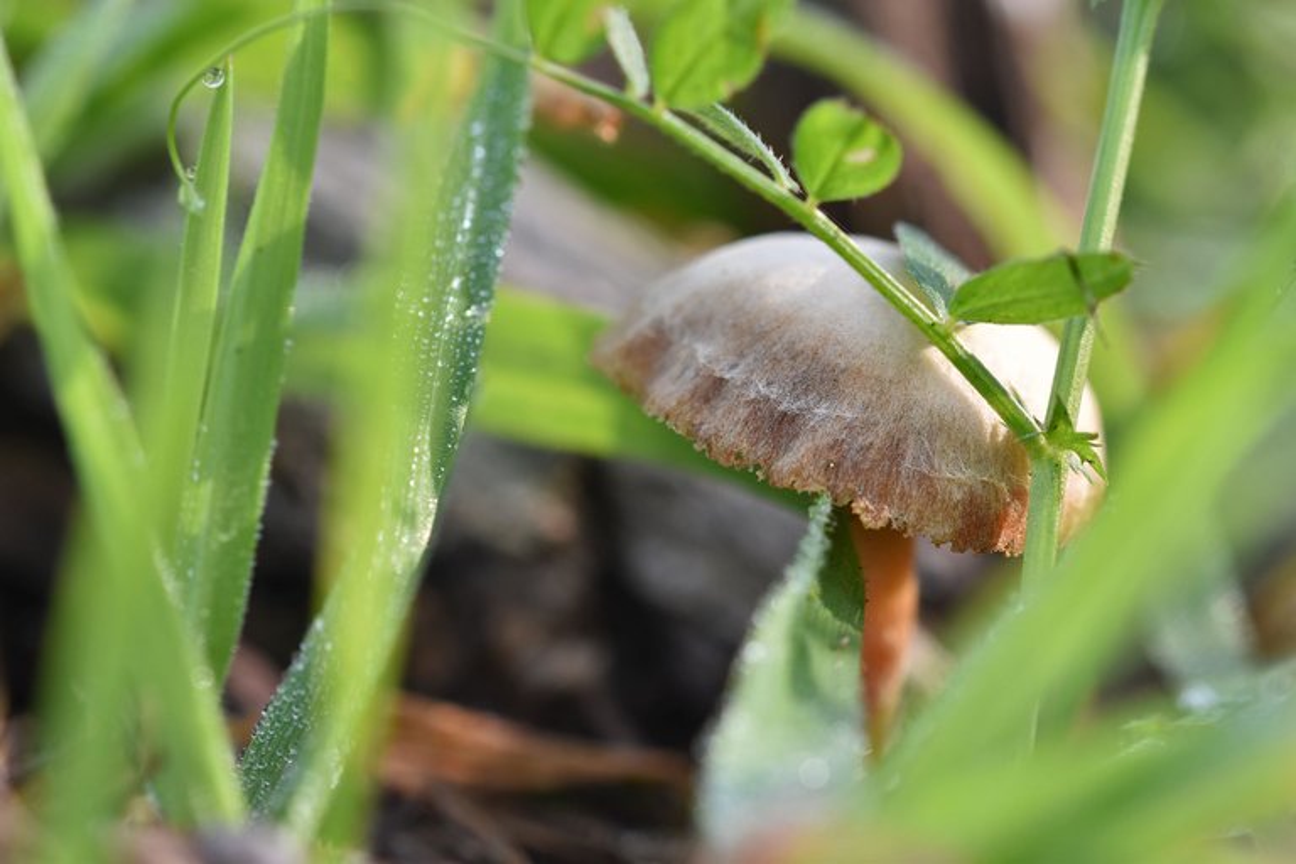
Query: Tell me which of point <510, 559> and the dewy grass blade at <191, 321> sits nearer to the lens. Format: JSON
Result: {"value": "dewy grass blade at <191, 321>"}
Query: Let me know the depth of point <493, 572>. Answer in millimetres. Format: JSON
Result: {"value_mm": 192}
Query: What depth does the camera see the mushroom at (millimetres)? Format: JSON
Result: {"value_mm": 118}
